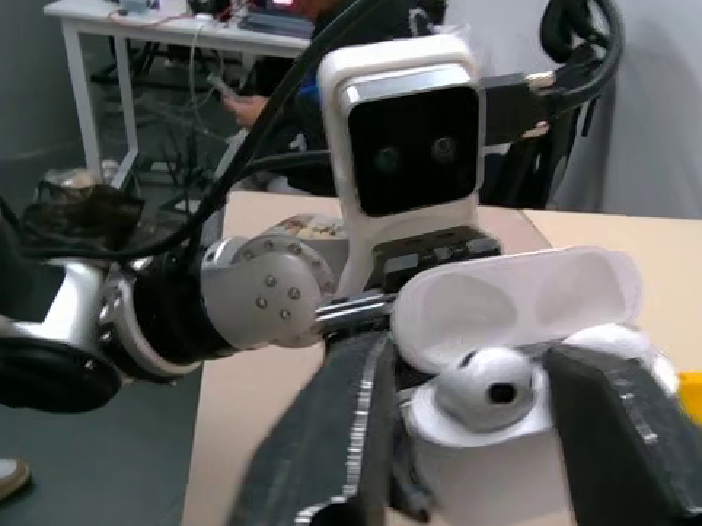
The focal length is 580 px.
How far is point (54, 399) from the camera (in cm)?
28.5
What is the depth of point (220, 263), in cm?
26.1
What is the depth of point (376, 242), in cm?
18.1
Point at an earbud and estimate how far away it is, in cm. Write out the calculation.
Position in the image: (487, 389)
Opposite edges: (436, 389), (532, 389)
Apparent span = 532 − 436 = 96 px
Actual span ≈ 1.8 cm
Distance = focal length × actual span / apparent span = 580 × 1.8 / 96 = 10.9 cm
